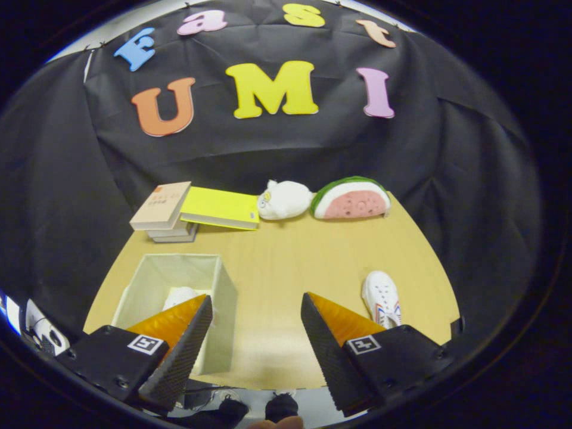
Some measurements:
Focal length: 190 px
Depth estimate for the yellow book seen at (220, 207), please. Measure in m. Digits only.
0.592

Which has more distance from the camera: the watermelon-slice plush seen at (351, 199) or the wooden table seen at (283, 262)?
watermelon-slice plush

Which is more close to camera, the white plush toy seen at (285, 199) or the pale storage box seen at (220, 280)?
pale storage box

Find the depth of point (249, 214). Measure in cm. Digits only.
61.9

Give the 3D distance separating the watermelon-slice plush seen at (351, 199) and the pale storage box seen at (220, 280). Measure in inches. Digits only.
19.5

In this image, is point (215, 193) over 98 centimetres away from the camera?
no

